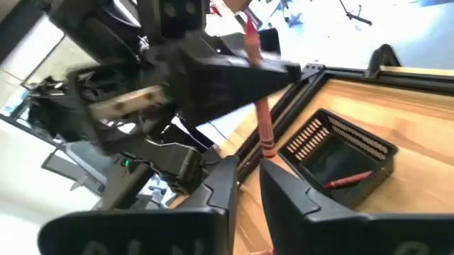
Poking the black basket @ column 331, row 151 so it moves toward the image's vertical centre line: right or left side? right
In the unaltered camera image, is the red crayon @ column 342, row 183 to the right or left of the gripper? right
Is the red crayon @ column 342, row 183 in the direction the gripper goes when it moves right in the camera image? yes
